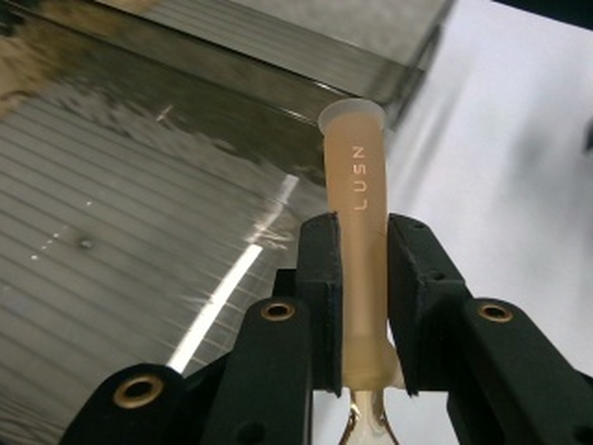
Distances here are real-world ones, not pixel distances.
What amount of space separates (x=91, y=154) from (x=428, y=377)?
254 millimetres

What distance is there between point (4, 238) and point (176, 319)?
109mm

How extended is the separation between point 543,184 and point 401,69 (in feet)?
0.465

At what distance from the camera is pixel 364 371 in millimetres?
77

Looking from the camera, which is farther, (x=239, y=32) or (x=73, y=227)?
(x=239, y=32)

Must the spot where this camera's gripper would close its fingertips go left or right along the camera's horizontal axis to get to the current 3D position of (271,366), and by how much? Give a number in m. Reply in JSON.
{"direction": "left", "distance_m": 0.022}

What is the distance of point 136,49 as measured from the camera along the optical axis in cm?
21.0

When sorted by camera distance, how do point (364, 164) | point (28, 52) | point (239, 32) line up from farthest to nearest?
1. point (239, 32)
2. point (28, 52)
3. point (364, 164)

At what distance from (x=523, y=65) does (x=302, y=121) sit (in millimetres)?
254

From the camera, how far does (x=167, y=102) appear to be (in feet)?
0.741

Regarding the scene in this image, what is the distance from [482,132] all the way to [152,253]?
0.241 metres

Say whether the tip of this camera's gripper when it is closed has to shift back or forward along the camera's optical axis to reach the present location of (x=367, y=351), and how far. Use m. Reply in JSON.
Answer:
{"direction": "back", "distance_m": 0.034}

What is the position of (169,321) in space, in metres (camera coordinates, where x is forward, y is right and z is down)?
(0.209, -0.064, 0.050)

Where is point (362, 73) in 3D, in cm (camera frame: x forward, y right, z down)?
(31.8, 5.3, -11.9)

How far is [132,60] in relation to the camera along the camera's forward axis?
0.689 ft

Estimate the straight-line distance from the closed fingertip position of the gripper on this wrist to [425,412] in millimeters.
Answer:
122

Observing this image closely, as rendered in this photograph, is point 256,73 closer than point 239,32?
Yes

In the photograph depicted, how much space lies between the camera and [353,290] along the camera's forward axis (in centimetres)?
8.4

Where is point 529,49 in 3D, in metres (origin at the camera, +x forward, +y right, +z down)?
(0.343, 0.208, -0.155)

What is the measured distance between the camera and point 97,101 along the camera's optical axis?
0.848 feet

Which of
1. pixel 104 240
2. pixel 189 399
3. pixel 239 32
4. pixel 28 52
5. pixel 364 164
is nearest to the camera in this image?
pixel 189 399

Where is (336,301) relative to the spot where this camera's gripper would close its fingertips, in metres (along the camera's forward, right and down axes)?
(-0.038, -0.011, 0.007)

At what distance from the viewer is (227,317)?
0.211 metres

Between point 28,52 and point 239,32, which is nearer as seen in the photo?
point 28,52

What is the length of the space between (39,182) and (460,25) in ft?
1.174

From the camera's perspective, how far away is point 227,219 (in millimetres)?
241

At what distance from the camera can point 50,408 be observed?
0.187m
